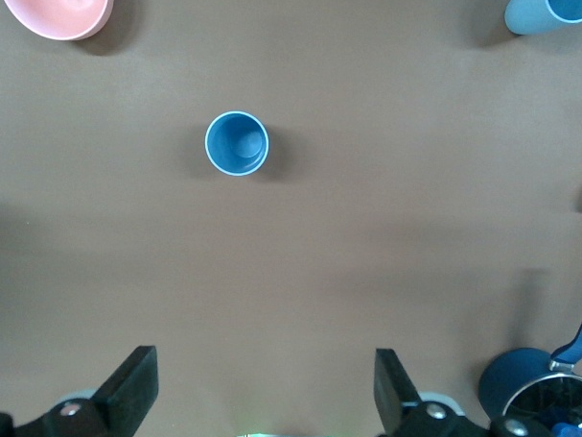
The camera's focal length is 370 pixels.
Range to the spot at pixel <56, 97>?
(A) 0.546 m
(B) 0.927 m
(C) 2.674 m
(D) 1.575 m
(A)
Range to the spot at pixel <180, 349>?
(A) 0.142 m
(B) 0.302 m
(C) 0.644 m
(C)
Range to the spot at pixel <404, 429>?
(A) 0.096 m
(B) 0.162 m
(A)
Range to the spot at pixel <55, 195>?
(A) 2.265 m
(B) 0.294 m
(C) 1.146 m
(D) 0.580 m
(D)
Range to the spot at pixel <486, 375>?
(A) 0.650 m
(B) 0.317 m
(A)
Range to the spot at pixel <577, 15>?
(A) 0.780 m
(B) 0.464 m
(B)
